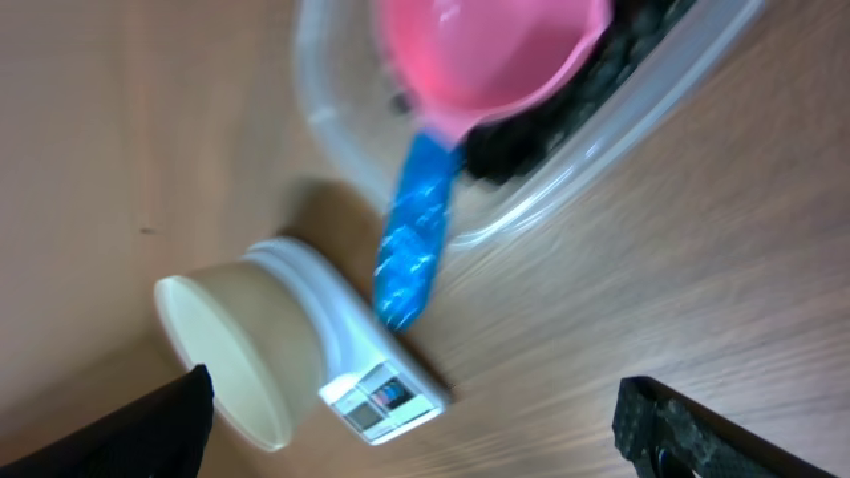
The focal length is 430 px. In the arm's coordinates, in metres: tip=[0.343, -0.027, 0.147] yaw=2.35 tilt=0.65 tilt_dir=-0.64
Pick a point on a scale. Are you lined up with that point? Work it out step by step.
Scale: at (381, 393)
Going straight down, the gripper lands at: (613, 188)
Gap right in the image: about -0.144 m
Gap up in the image: about -0.227 m
Image right, in the arm's axes = (cos(yaw), sin(yaw)) = (cos(2.35), sin(2.35)) = (-0.703, 0.711)
Image up, in the arm's axes = (-sin(yaw), cos(yaw)) = (-0.711, -0.703)
Move = gap right * image right + gap up * image up = -0.144 * (-0.703, 0.711) + (-0.227) * (-0.711, -0.703) = (0.263, 0.057) m
Goal = tip + move = (0.343, -0.027) + (0.263, 0.057) = (0.606, 0.030) m
Distance to move = sqrt(0.263^2 + 0.057^2) = 0.269 m
Lined up (within 0.02 m)? 0.269 >= 0.02, so no
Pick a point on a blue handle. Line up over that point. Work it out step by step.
Blue handle: at (415, 234)
Going straight down, the gripper lands at: (613, 188)
Gap right in the image: about -0.057 m
Gap up in the image: about -0.010 m
Image right, in the arm's axes = (cos(yaw), sin(yaw)) = (cos(2.35), sin(2.35)) = (-0.703, 0.711)
Image up, in the arm's axes = (-sin(yaw), cos(yaw)) = (-0.711, -0.703)
Move = gap right * image right + gap up * image up = -0.057 * (-0.703, 0.711) + (-0.010) * (-0.711, -0.703) = (0.047, -0.033) m
Goal = tip + move = (0.343, -0.027) + (0.047, -0.033) = (0.390, -0.060) m
Distance to move = sqrt(0.047^2 + (-0.033)^2) = 0.057 m
Lined up already (within 0.02 m)? 0.057 >= 0.02, so no
